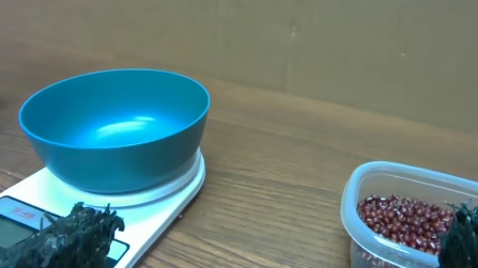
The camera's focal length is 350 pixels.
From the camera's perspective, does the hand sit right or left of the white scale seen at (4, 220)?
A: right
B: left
A
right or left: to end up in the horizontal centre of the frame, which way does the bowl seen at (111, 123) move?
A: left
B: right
B
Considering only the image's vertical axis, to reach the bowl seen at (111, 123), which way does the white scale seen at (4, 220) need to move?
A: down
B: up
B
